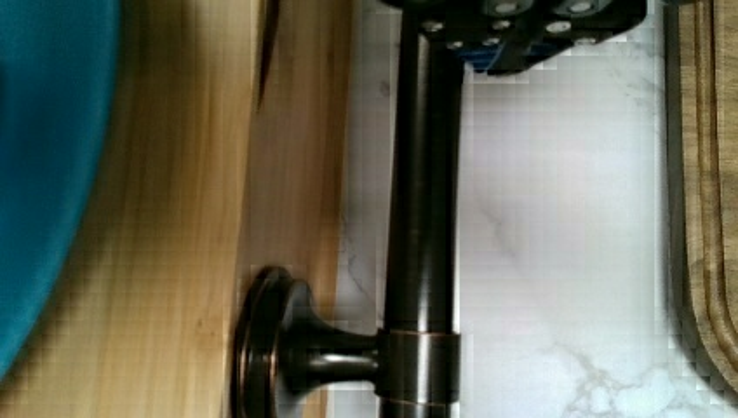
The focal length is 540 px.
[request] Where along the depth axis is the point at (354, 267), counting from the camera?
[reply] 0.256 m
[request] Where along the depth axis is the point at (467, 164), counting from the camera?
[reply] 0.257 m
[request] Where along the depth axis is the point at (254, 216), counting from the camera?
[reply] 0.140 m
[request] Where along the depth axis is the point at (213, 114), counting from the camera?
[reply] 0.134 m
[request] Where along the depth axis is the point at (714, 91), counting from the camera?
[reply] 0.234 m
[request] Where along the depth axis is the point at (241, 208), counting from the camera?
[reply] 0.130 m
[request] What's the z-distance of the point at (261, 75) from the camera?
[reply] 0.141 m
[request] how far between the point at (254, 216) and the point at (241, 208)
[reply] 0.010 m
